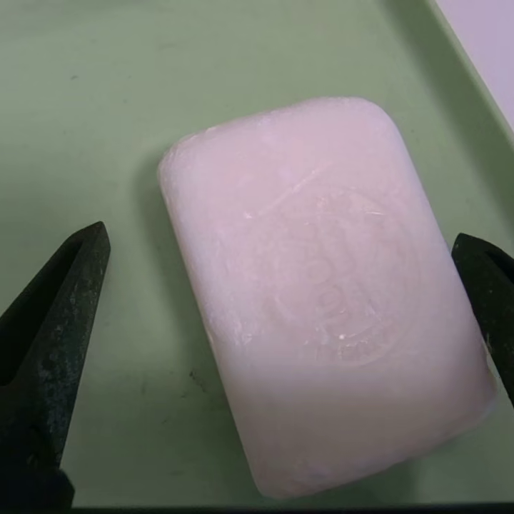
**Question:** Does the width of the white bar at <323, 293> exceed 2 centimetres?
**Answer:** Yep.

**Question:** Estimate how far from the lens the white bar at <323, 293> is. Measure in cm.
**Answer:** 9.9 centimetres.

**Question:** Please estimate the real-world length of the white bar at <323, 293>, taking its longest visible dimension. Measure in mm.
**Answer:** 81 millimetres.

